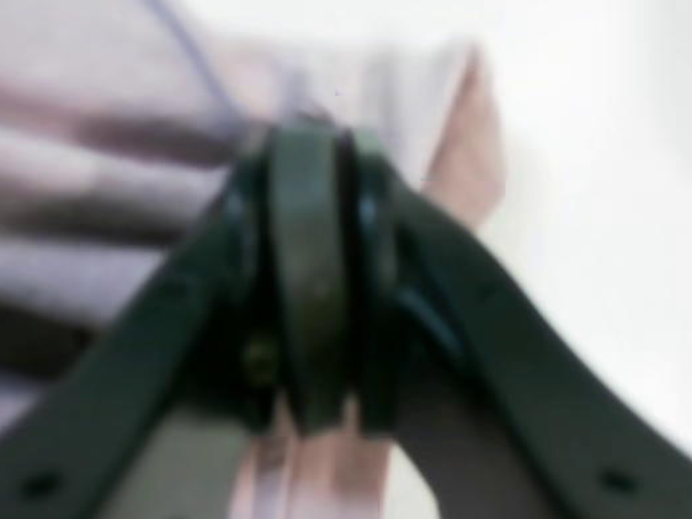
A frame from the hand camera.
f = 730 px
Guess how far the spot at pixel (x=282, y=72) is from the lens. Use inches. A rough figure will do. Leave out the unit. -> 7
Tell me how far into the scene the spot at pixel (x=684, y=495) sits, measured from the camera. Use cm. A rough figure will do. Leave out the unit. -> 6
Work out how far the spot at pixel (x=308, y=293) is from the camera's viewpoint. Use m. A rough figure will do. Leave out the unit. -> 0.09
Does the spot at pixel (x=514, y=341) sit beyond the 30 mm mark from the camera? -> yep
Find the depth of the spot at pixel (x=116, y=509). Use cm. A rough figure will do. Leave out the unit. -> 6
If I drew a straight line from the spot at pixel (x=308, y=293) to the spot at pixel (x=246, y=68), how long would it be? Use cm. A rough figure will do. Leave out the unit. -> 9
